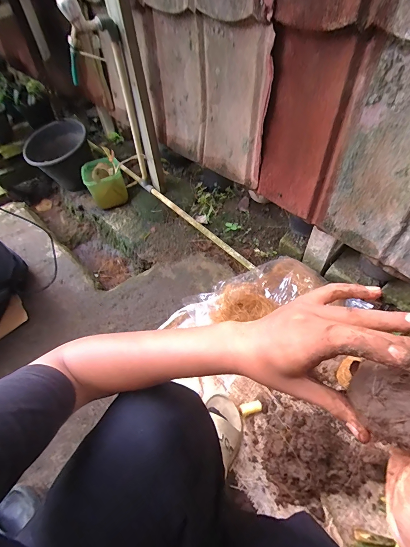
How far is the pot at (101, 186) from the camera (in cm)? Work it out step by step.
Edges: (94, 159), (111, 208)
Actual span ≈ 22.0 cm
Span in the image = sqrt((111 - 94)^2 + (208 - 159)^2) = 52 px
Focal length ≈ 290 px
Depth = focal length * actual span / span in the image = 290 * 22.0 / 52 = 122.7 cm
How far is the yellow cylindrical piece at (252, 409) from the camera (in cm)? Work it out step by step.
Edges: (239, 412), (262, 404)
Actual span ≈ 6.2 cm
Span in the image = sqrt((262 - 239)^2 + (412 - 404)^2) = 24 px
Depth = focal length * actual span / span in the image = 290 * 6.2 / 24 = 74.9 cm
